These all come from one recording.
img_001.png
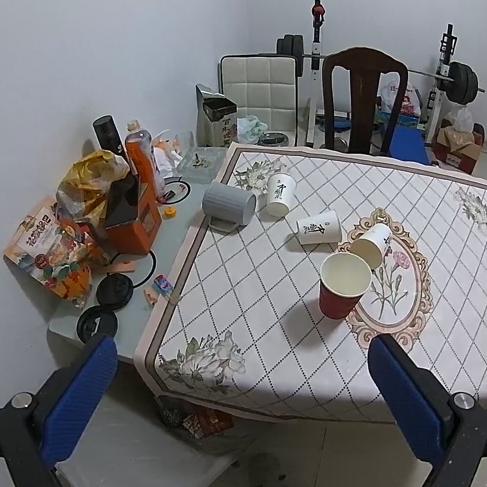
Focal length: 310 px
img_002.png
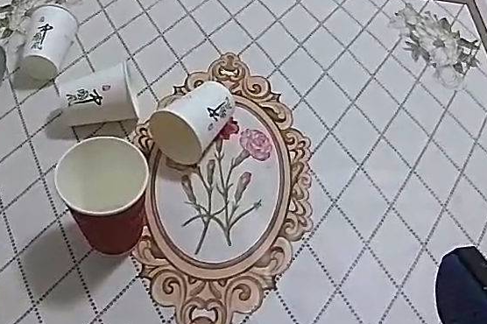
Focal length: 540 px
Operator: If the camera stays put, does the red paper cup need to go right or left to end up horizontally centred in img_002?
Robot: right
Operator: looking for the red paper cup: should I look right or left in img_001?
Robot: right
